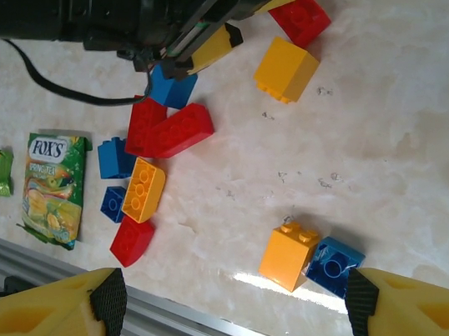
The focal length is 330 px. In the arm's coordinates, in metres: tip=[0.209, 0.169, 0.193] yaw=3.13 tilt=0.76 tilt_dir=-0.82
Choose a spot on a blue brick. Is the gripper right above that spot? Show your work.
Blue brick: pixel (333, 260)
Going straight down, the gripper lands at: (368, 220)
Offset right in the picture ~ -0.021 m
Offset up in the picture ~ -0.028 m
Picture right, in the arm's axes = (cos(yaw), sin(yaw)) = (cos(3.13), sin(3.13)) = (-1.000, 0.012)
Picture up, in the arm's axes = (-sin(yaw), cos(yaw)) = (-0.012, -1.000)
Move = offset right * picture right + offset up * picture up = -0.021 * (-1.000, 0.012) + (-0.028) * (-0.012, -1.000) = (0.021, 0.028) m
New position = tip + move = (0.209, 0.169) + (0.021, 0.028) = (0.230, 0.197) m
Distance to move = sqrt(0.021**2 + 0.028**2) = 0.035 m
Lined up (within 0.02 m)? 0.035 >= 0.02, so no
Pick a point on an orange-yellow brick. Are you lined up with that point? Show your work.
Orange-yellow brick: pixel (287, 68)
Going straight down, the gripper lands at: (368, 220)
Offset right in the picture ~ -0.048 m
Offset up in the picture ~ 0.116 m
Picture right, in the arm's axes = (cos(yaw), sin(yaw)) = (cos(3.13), sin(3.13)) = (-1.000, 0.012)
Picture up, in the arm's axes = (-sin(yaw), cos(yaw)) = (-0.012, -1.000)
Move = offset right * picture right + offset up * picture up = -0.048 * (-1.000, 0.012) + 0.116 * (-0.012, -1.000) = (0.047, -0.117) m
New position = tip + move = (0.209, 0.169) + (0.047, -0.117) = (0.256, 0.052) m
Distance to move = sqrt(0.047**2 + (-0.117)**2) = 0.126 m
Lined up (within 0.02 m)? 0.126 >= 0.02, so no
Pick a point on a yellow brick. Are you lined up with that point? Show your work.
Yellow brick: pixel (148, 179)
Going straight down, the gripper lands at: (368, 220)
Offset right in the picture ~ -0.212 m
Offset up in the picture ~ 0.033 m
Picture right, in the arm's axes = (cos(yaw), sin(yaw)) = (cos(3.13), sin(3.13)) = (-1.000, 0.012)
Picture up, in the arm's axes = (-sin(yaw), cos(yaw)) = (-0.012, -1.000)
Move = offset right * picture right + offset up * picture up = -0.212 * (-1.000, 0.012) + 0.033 * (-0.012, -1.000) = (0.212, -0.036) m
New position = tip + move = (0.209, 0.169) + (0.212, -0.036) = (0.421, 0.133) m
Distance to move = sqrt(0.212**2 + (-0.036)**2) = 0.215 m
Lined up (within 0.02 m)? 0.215 >= 0.02, so no
